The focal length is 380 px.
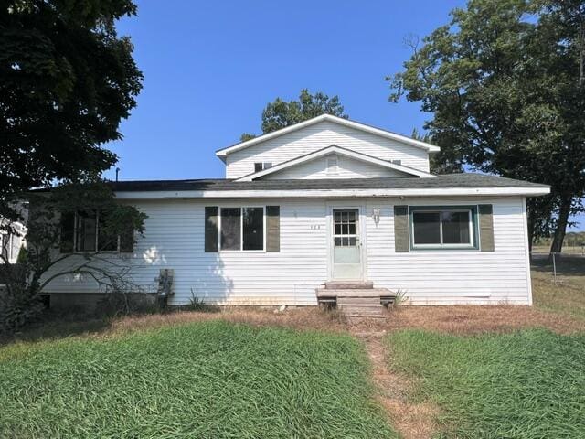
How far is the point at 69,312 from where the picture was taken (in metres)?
9.28

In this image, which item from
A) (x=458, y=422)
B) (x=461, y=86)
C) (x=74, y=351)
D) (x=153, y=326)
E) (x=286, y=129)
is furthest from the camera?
(x=461, y=86)

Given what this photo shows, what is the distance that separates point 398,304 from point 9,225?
30.6 ft

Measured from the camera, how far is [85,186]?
28.1 feet

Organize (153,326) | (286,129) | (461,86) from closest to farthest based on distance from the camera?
1. (153,326)
2. (286,129)
3. (461,86)

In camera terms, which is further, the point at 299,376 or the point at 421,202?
the point at 421,202

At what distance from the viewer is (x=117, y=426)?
10.9 ft

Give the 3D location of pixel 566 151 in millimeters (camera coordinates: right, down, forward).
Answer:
(14590, -3629, 20094)

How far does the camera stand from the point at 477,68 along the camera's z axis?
2384 centimetres

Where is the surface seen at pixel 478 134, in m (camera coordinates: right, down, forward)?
(12.33, -5.60, 24.98)

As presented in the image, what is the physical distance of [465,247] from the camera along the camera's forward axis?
9609mm

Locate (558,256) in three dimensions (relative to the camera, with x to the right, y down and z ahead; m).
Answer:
(17.52, 2.44, 24.88)

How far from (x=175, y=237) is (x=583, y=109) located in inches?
812

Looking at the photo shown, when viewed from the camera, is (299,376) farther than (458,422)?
Yes

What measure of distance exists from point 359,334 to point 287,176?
6435 mm

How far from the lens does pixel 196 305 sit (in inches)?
376

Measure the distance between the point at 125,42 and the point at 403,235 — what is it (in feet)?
42.8

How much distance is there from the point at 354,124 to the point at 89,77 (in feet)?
31.2

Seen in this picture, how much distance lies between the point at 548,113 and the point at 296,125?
13537 mm

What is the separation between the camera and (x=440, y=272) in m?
9.61

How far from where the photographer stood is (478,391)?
3.86 metres

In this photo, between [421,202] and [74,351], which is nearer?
[74,351]

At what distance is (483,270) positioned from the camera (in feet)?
31.2
